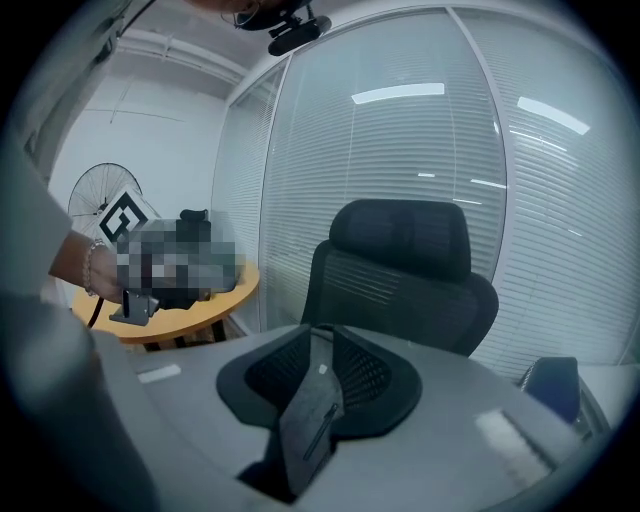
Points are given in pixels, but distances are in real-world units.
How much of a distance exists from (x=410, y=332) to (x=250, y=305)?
3.364 feet

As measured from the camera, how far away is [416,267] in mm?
313

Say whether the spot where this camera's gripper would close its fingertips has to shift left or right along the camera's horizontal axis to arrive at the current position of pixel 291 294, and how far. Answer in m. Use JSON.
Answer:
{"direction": "left", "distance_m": 0.149}

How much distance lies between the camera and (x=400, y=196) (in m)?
0.43

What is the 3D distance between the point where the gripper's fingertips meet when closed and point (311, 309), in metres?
0.42

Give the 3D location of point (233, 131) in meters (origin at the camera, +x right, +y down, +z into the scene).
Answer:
(-0.813, -1.140, 1.050)

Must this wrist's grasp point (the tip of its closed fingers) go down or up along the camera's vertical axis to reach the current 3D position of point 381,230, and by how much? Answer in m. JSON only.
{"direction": "up", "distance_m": 0.113}

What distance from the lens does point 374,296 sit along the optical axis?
40.4 centimetres

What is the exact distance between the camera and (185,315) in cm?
34.7

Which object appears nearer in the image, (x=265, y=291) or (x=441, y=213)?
(x=441, y=213)

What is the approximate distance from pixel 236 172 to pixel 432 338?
1453 millimetres

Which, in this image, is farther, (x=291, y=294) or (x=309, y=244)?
(x=291, y=294)

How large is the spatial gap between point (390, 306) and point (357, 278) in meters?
0.12

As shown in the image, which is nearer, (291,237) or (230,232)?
(291,237)

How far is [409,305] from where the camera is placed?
0.34m

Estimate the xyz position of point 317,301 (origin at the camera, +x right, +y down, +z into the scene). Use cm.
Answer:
(-1.3, 16.4, 51.1)

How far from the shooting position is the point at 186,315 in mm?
348

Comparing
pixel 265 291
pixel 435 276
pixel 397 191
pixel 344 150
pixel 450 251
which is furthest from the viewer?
pixel 265 291

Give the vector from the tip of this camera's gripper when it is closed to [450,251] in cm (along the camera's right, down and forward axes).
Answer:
(25.3, -5.8, 12.9)

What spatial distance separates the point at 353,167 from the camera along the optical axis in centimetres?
51.1

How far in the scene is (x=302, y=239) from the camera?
69.0 centimetres

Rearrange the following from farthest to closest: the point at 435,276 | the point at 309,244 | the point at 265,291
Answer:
the point at 265,291 > the point at 309,244 > the point at 435,276

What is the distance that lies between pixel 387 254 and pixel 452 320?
222 mm

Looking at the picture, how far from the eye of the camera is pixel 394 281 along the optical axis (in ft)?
1.21

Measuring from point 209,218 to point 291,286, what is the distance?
1441 millimetres

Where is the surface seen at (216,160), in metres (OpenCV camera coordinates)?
(-1.151, -1.032, 1.304)

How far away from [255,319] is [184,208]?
145.6cm
